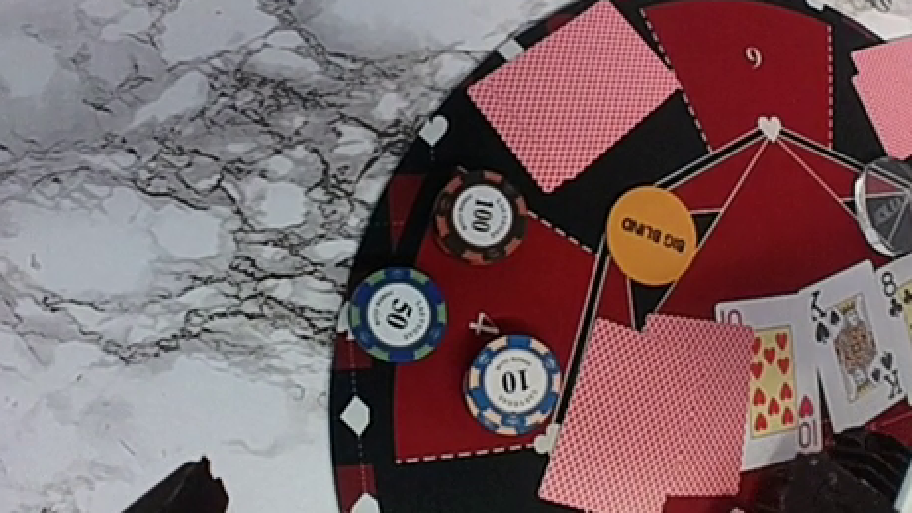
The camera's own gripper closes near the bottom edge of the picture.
**Question:** How far forward must the end effector still travel before its fingertips draw even with the orange disc? No need to be exact. Say it as you would aloud.
**Answer:** twenty-two centimetres

**Question:** what's the side-to-side gap from the fingers to the orange disc
No need to be exact. Say it as you would aloud.
**Answer:** right seven centimetres

**Question:** left or right of the jaws: the red-backed card at <697, 367>
**Answer:** right

